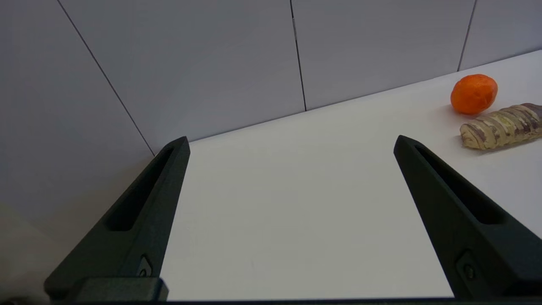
What's the distance to the roll at (501, 126) from the camera position in mm? ~460 mm
How far does the camera sit from point (258, 289) in mm? ~375 mm
For this image, determine the depth of the orange at (474, 94). Give it in mm. ~518 mm
Give me the range from the camera to point (99, 181). Give it in mm. ~715 mm
How long would a straight line from the orange at (474, 94) to point (241, 184) be in mm? ~480 mm
